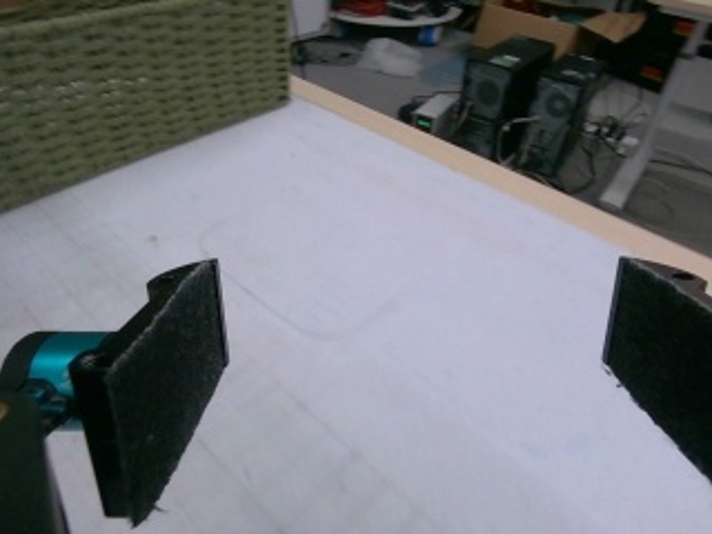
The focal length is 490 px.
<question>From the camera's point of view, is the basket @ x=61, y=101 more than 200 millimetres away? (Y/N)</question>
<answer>Y</answer>
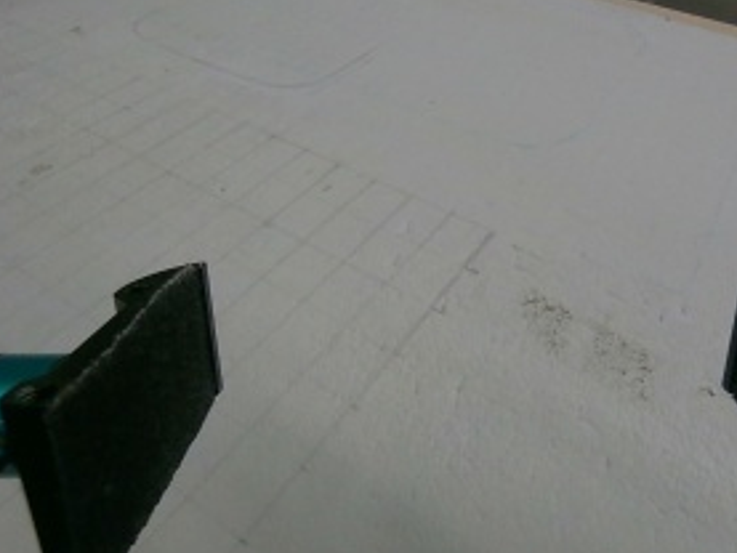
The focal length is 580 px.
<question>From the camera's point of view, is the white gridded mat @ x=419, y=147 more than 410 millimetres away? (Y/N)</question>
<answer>N</answer>
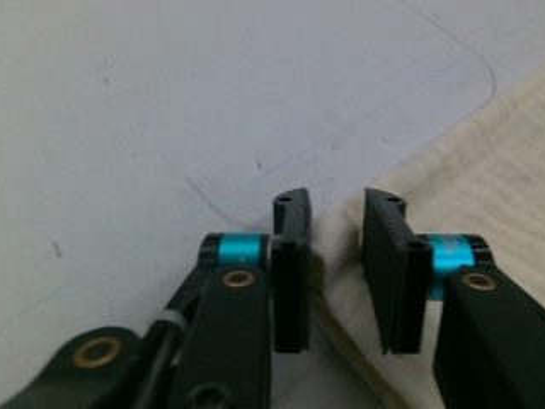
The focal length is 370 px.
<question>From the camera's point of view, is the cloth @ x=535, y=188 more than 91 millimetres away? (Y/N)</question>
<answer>Y</answer>
